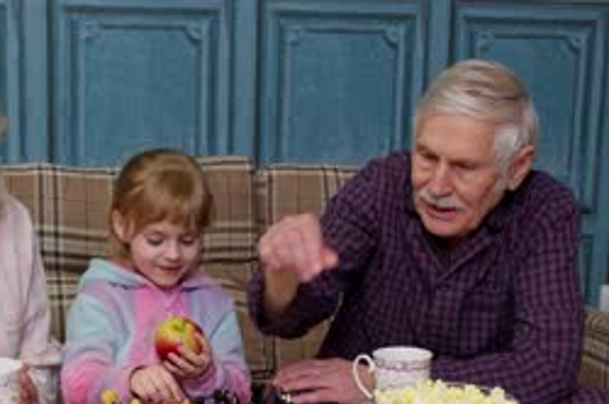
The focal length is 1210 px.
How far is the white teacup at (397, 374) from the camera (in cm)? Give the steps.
Endpoints: (354, 380), (431, 352)
True size ≈ 10.8 cm
Apparent size = √((431 − 354)² + (380 − 352)²) = 82 px
Distance = focal length × true size / apparent size = 1210 × 10.8 / 82 = 159.4 cm
